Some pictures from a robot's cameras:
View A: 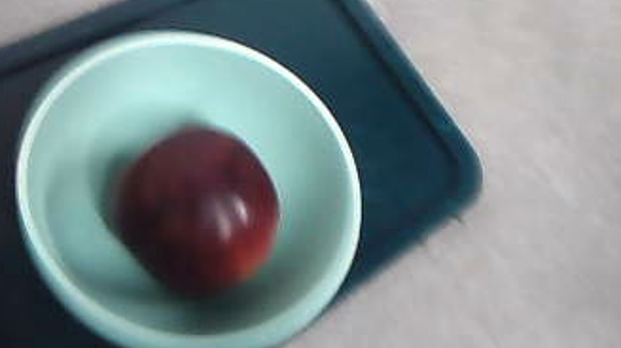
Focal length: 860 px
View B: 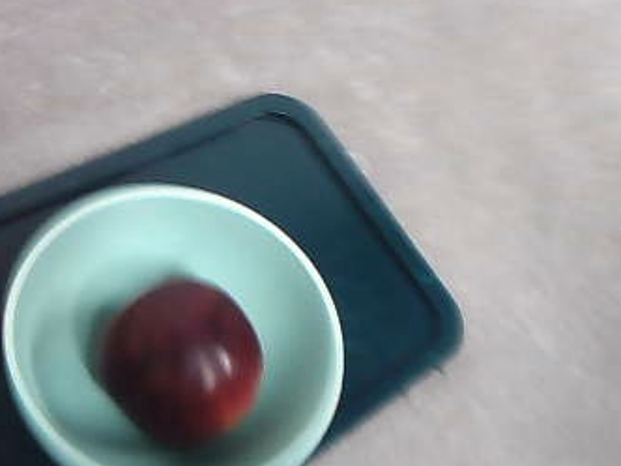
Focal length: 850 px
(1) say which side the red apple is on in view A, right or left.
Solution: left
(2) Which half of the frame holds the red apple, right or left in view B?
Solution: left
